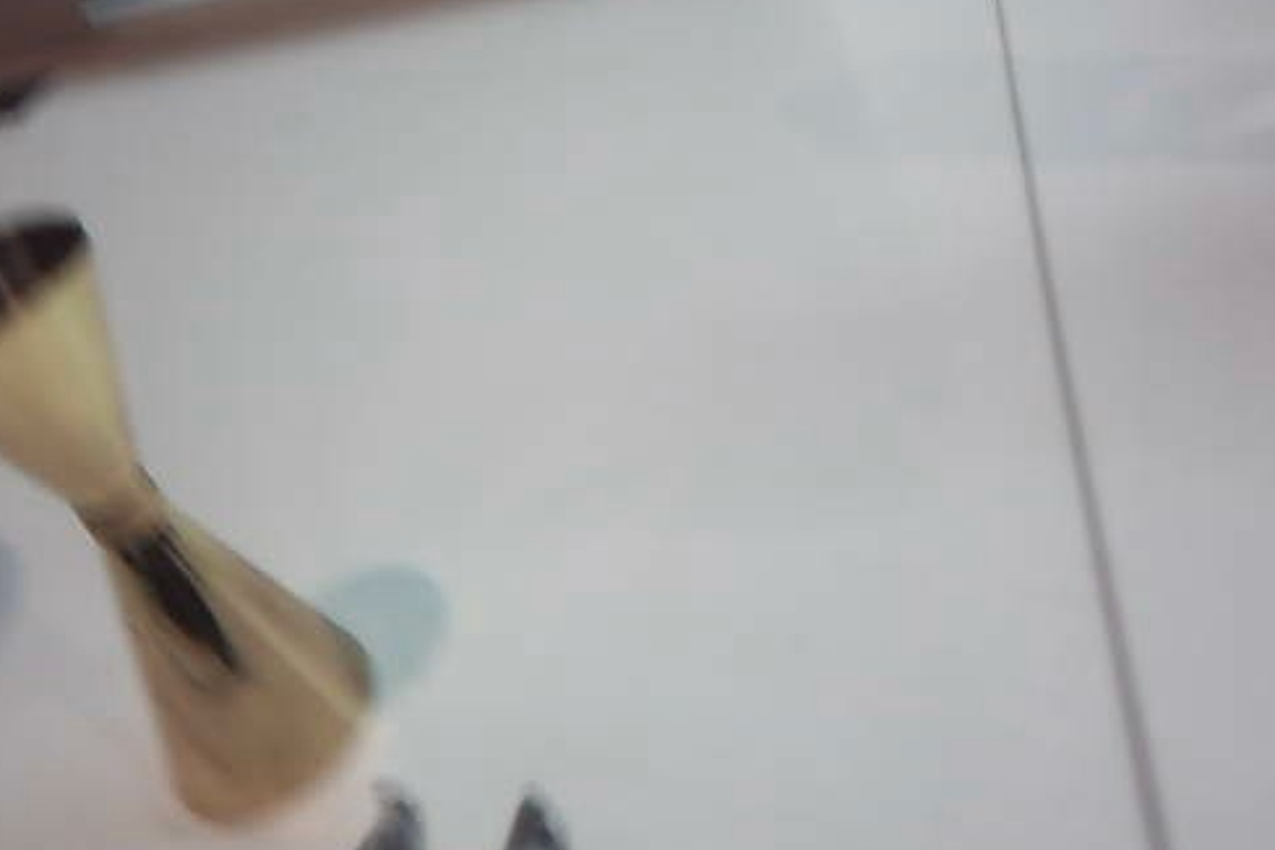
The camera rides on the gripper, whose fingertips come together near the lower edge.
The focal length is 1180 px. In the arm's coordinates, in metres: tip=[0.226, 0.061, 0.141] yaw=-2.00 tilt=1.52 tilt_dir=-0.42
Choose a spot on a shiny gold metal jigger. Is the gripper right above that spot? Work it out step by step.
Shiny gold metal jigger: at (280, 655)
Spot straight below the gripper: below the picture
Offset right in the picture ≈ -0.088 m
Offset up in the picture ≈ 0.119 m
Picture right, in the arm's axes = (cos(yaw), sin(yaw)) = (cos(-2.00), sin(-2.00)) = (-0.416, -0.909)
Picture up, in the arm's axes = (-sin(yaw), cos(yaw)) = (0.909, -0.416)
Move = offset right × picture right + offset up × picture up = -0.088 × (-0.416, -0.909) + 0.119 × (0.909, -0.416) = (0.145, 0.030) m
Target = tip + move = (0.226, 0.061) + (0.145, 0.030) = (0.371, 0.091) m
Distance to move = √(0.145² + 0.030²) = 0.148 m
Lined up (within 0.02 m)? 0.148 ≥ 0.02, so no
